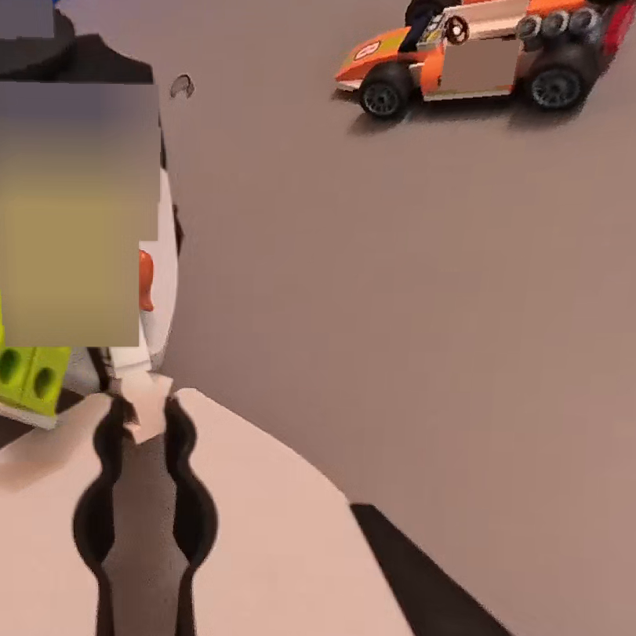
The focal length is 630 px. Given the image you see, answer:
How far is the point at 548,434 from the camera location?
19.4 centimetres

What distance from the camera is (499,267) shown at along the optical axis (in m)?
0.236

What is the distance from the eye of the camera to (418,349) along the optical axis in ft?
0.739

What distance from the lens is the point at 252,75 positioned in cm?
36.8

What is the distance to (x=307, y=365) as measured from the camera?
235mm
